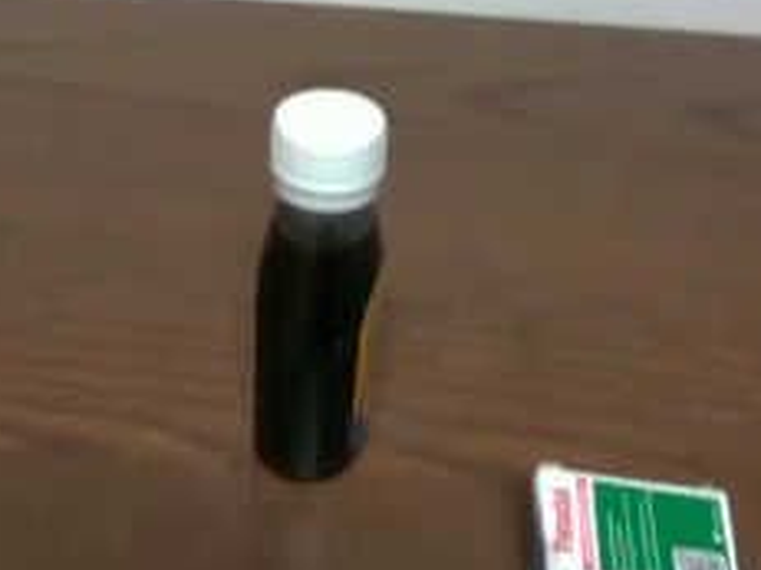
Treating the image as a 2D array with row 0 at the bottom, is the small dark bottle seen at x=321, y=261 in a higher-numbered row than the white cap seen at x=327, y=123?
no

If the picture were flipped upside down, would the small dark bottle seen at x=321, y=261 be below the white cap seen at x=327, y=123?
no

